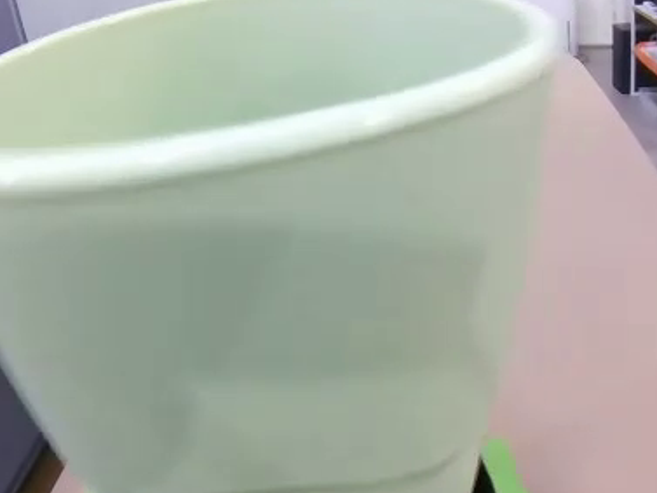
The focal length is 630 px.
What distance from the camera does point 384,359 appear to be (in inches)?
2.55

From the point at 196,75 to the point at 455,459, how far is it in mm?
77

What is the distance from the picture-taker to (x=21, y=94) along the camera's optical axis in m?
0.088

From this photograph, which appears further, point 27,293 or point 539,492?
point 539,492

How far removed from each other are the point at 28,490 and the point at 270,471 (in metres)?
0.193

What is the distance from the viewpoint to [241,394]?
6.3 centimetres

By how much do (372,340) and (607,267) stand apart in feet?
0.858

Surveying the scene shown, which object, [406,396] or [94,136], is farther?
[94,136]

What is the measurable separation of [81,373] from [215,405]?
0.57 inches

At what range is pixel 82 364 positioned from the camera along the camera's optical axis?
0.061 m

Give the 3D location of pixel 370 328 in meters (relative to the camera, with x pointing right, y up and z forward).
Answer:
(0.004, -0.008, 0.062)

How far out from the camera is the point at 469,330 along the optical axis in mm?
70

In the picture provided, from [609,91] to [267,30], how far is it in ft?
10.736

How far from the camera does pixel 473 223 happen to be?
61 mm

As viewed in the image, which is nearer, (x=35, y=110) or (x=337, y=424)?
(x=337, y=424)

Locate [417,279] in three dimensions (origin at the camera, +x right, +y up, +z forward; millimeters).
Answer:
(9, -3, 61)

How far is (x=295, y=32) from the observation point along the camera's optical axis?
10.6 cm

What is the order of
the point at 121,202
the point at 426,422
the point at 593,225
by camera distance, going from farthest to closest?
the point at 593,225 > the point at 426,422 > the point at 121,202

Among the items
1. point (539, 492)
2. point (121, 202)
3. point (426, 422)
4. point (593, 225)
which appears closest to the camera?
point (121, 202)

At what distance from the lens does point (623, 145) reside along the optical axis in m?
0.407

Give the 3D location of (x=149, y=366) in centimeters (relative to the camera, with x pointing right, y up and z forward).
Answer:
(-1.8, -1.2, 6.0)

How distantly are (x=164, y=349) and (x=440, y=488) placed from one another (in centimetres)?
4.9

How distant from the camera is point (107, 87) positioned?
0.330 feet
